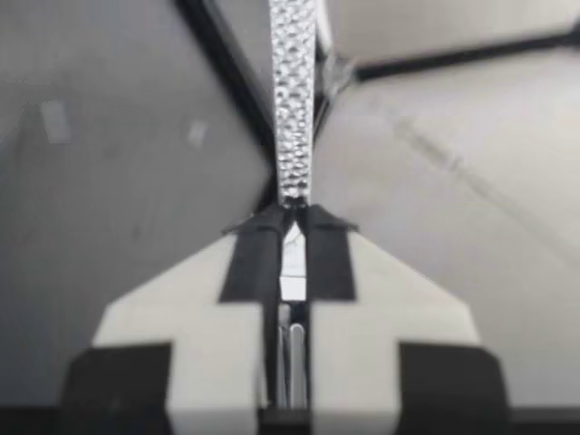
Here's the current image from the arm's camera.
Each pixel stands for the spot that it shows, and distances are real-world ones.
How far is the spot at (77, 29) located from the spot at (16, 352)? A rough figure will do.
~9 in

Assess if the spot at (77, 29) is at a larger distance from the camera than the spot at (438, 158). Reply YES or NO.
NO

Camera distance of the spot at (198, 32)? A rough figure will do.
Estimated at 22 in.

How far does the camera sit from the spot at (16, 352)? A rough figure will do.
Somewhere near 15 in.

Going by depth from the camera, is the spot at (163, 17) the nearer one relative to the spot at (33, 391)? Reply YES or NO.
NO

How far off is the spot at (163, 17) from the spot at (198, 32)? A rough figure will do.
I'd say 2 in.

How far away from the viewer does the spot at (528, 374) sit? A rough figure will do.
Its depth is about 19 in.

